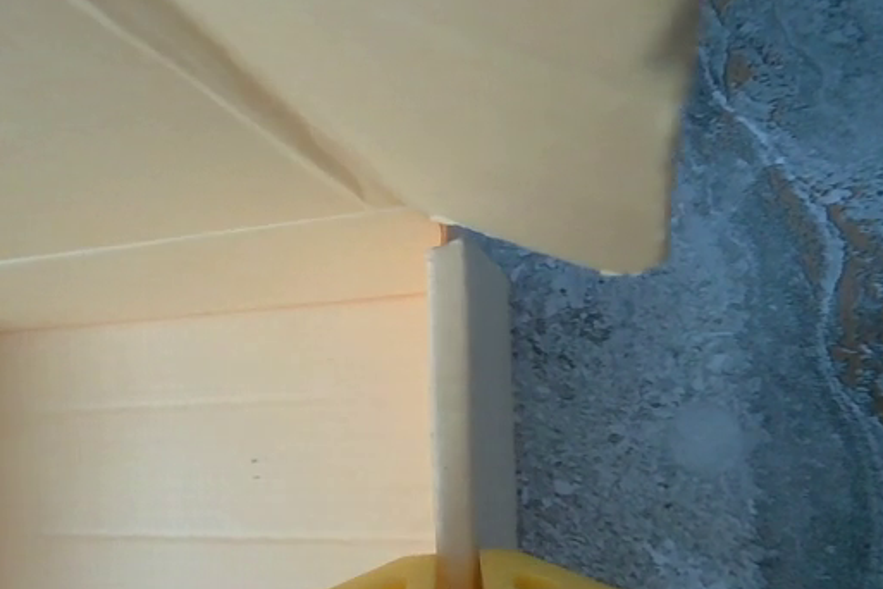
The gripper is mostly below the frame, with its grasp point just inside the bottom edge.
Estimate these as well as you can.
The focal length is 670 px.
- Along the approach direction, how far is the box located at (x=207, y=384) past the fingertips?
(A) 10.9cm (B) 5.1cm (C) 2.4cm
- (B)
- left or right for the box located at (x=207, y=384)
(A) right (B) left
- (B)
